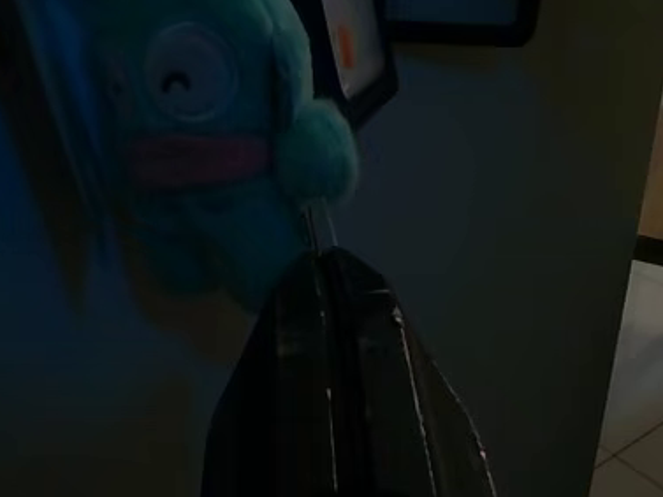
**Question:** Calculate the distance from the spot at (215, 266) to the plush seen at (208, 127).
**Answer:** 3.8 cm

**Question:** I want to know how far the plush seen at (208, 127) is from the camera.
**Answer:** 17.0 cm

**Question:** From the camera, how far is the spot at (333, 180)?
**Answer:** 16.9 cm

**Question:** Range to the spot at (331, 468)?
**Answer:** 7.2 cm

